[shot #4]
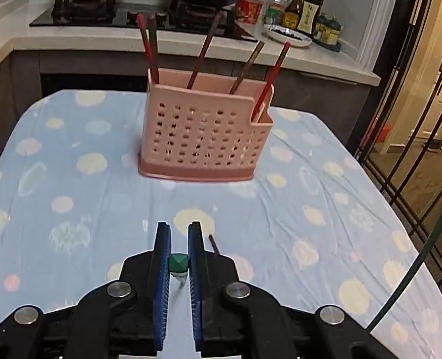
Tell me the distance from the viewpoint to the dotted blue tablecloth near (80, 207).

around 36.0 centimetres

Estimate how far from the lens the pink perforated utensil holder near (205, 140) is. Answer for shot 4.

around 41.6 centimetres

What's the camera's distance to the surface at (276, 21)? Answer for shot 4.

around 125.0 centimetres

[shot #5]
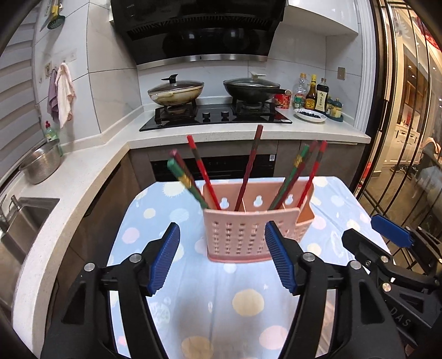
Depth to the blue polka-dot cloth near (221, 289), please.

around 25.3 centimetres

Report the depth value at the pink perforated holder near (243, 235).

around 24.7 centimetres

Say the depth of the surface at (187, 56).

around 87.8 centimetres

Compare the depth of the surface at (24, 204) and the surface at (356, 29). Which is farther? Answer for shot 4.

the surface at (356, 29)

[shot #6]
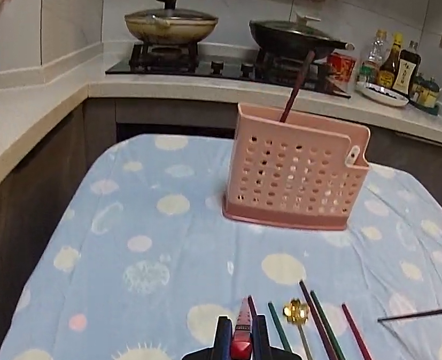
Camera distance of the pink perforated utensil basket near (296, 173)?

around 41.0 centimetres

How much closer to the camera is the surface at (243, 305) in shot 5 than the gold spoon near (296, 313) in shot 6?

8.0 centimetres

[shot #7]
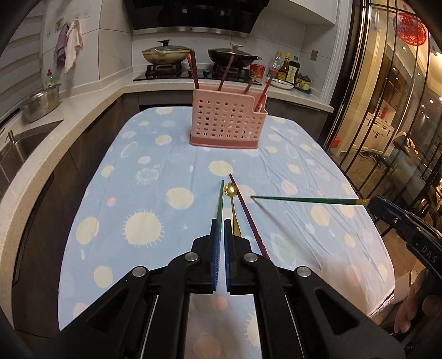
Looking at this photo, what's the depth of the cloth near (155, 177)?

around 32.4 centimetres

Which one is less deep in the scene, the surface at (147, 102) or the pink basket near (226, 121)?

the pink basket near (226, 121)

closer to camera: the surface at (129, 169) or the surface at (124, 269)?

the surface at (124, 269)

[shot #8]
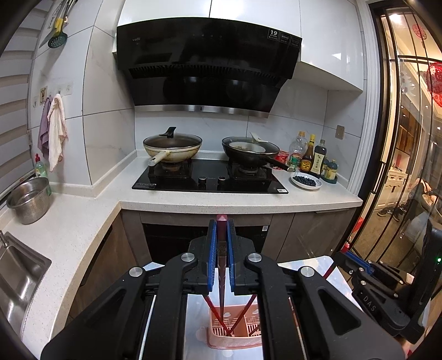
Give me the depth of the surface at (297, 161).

around 111.8 centimetres

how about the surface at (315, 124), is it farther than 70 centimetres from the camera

yes

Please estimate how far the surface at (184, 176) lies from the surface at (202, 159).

around 31.7 centimetres

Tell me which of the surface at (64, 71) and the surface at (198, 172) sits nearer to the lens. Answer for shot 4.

the surface at (198, 172)

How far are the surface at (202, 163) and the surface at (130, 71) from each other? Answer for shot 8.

around 71.5 centimetres

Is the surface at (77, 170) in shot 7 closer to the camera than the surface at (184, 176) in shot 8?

yes

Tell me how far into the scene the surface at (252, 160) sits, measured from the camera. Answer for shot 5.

around 25.1 centimetres

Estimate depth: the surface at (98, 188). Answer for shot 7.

around 27.8 centimetres

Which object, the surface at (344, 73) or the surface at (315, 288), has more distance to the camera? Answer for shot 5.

the surface at (344, 73)

